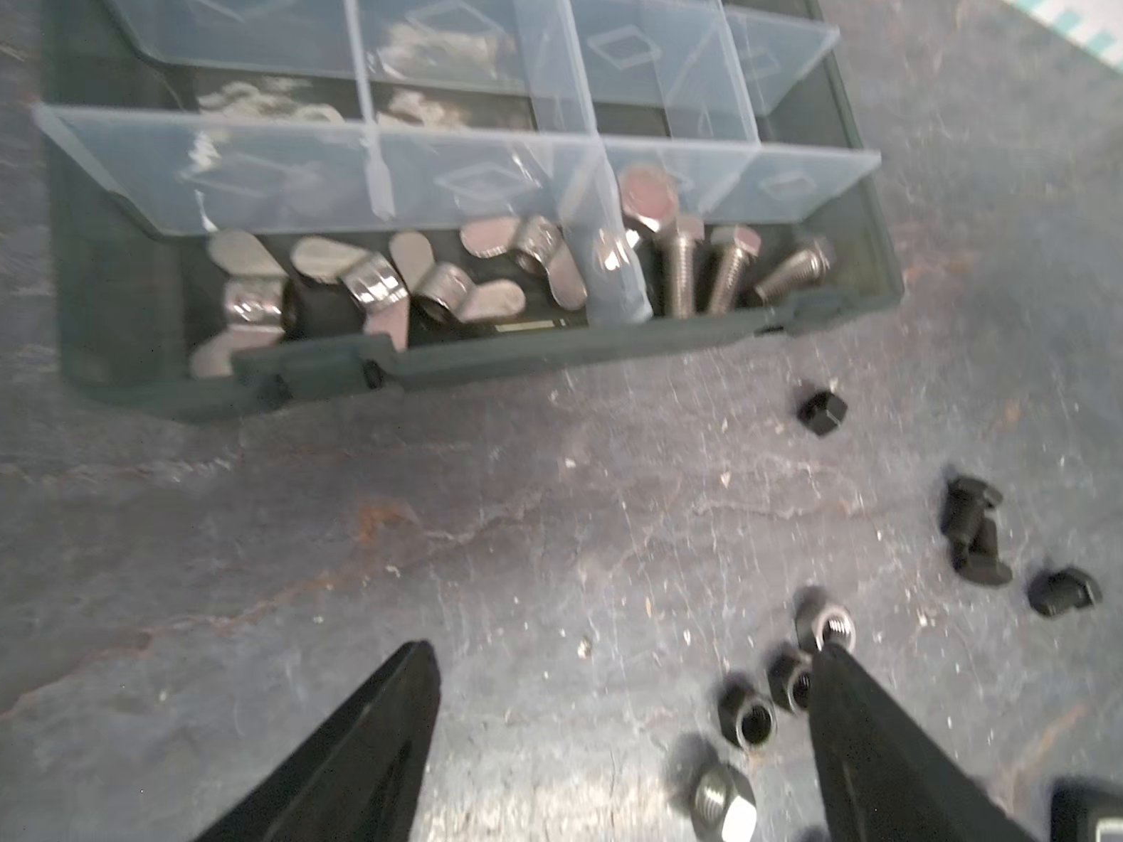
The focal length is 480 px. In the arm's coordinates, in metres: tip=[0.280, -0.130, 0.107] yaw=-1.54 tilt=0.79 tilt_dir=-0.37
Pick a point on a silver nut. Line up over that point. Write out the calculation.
Silver nut: pixel (725, 798)
Where the gripper would land: (519, 607)
Error right in the image ≈ 0.077 m
Error up in the image ≈ -0.064 m
Image right, in the arm's axes = (cos(yaw), sin(yaw)) = (cos(-1.54), sin(-1.54)) = (0.031, -1.000)
Image up, in the arm's axes = (-sin(yaw), cos(yaw)) = (1.000, 0.031)
Move = error right × image right + error up × image up = 0.077 × (0.031, -1.000) + (-0.064) × (1.000, 0.031) = (-0.062, -0.079) m
New position = tip + move = (0.280, -0.130) + (-0.062, -0.079) = (0.218, -0.209) m
Length of the move = √((-0.062)² + (-0.079)²) = 0.100 m
Lined up already (within 0.02 m)? 0.100 ≥ 0.02, so no
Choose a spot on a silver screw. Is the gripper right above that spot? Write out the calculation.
Silver screw: pixel (734, 239)
Where the gripper would land: (519, 607)
Error right in the image ≈ 0.089 m
Error up in the image ≈ 0.151 m
Image right, in the arm's axes = (cos(yaw), sin(yaw)) = (cos(-1.54), sin(-1.54)) = (0.031, -1.000)
Image up, in the arm's axes = (-sin(yaw), cos(yaw)) = (1.000, 0.031)
Move = error right × image right + error up × image up = 0.089 × (0.031, -1.000) + 0.151 × (1.000, 0.031) = (0.154, -0.084) m
New position = tip + move = (0.280, -0.130) + (0.154, -0.084) = (0.434, -0.214) m
Length of the move = √(0.154² + (-0.084)²) = 0.175 m
Lined up (within 0.02 m)? 0.175 ≥ 0.02, so no
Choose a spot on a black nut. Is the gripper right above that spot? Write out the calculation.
Black nut: pixel (825, 407)
Where the gripper would land: (519, 607)
Error right in the image ≈ 0.143 m
Error up in the image ≈ 0.082 m
Image right, in the arm's axes = (cos(yaw), sin(yaw)) = (cos(-1.54), sin(-1.54)) = (0.031, -1.000)
Image up, in the arm's axes = (-sin(yaw), cos(yaw)) = (1.000, 0.031)
Move = error right × image right + error up × image up = 0.143 × (0.031, -1.000) + 0.082 × (1.000, 0.031) = (0.086, -0.140) m
New position = tip + move = (0.280, -0.130) + (0.086, -0.140) = (0.366, -0.270) m
Length of the move = √(0.086² + (-0.140)²) = 0.164 m
Lined up (within 0.02 m)? 0.164 ≥ 0.02, so no
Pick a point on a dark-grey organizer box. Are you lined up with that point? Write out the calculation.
Dark-grey organizer box: pixel (136, 280)
Where the gripper would land: (519, 607)
Error right in the image ≈ -0.125 m
Error up in the image ≈ 0.097 m
Image right, in the arm's axes = (cos(yaw), sin(yaw)) = (cos(-1.54), sin(-1.54)) = (0.031, -1.000)
Image up, in the arm's axes = (-sin(yaw), cos(yaw)) = (1.000, 0.031)
Move = error right × image right + error up × image up = -0.125 × (0.031, -1.000) + 0.097 × (1.000, 0.031) = (0.093, 0.128) m
New position = tip + move = (0.280, -0.130) + (0.093, 0.128) = (0.373, -0.002) m
Length of the move = √(0.093² + 0.128²) = 0.158 m
Lined up (within 0.02 m)? 0.158 ≥ 0.02, so no
